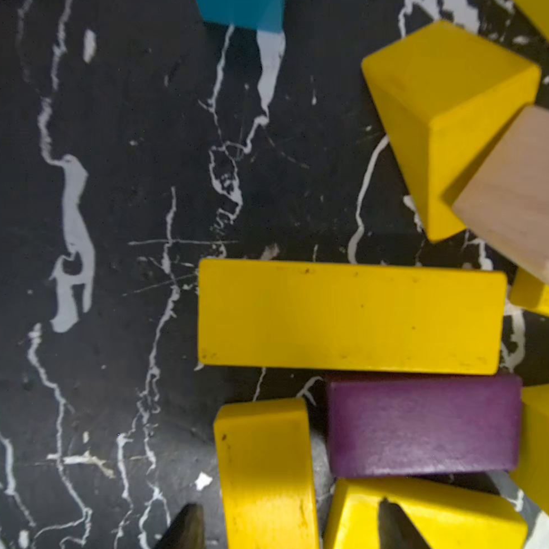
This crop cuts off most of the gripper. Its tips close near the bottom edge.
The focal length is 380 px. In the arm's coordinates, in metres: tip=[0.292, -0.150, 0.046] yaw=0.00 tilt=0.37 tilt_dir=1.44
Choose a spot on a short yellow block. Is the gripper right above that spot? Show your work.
Short yellow block: pixel (268, 495)
Going straight down, the gripper lands at: (290, 480)
Gap right in the picture ≈ -0.007 m
Gap up in the picture ≈ -0.005 m
Picture right, in the arm's axes = (cos(yaw), sin(yaw)) = (cos(0.00), sin(0.00)) = (1.000, 0.000)
Picture up, in the arm's axes = (-sin(yaw), cos(yaw)) = (0.000, 1.000)
Move = gap right · picture right + gap up · picture up = -0.007 · (1.000, 0.000) + (-0.005) · (0.000, 1.000) = (-0.007, -0.005) m
Goal = tip + move = (0.292, -0.150) + (-0.007, -0.005) = (0.285, -0.155) m
Length of the move = √((-0.007)² + (-0.005)²) = 0.009 m
Lined up (within 0.02 m)? 0.009 < 0.02, so yes
